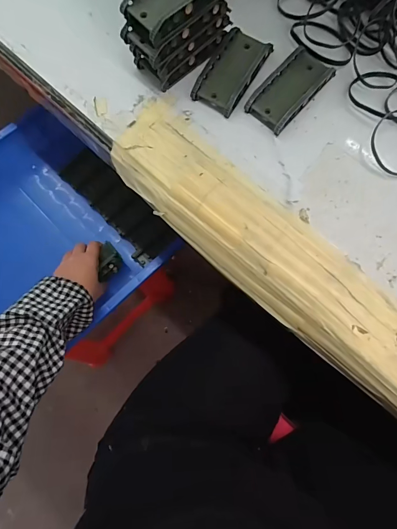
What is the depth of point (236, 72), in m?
0.31
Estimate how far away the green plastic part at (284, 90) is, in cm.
31.1
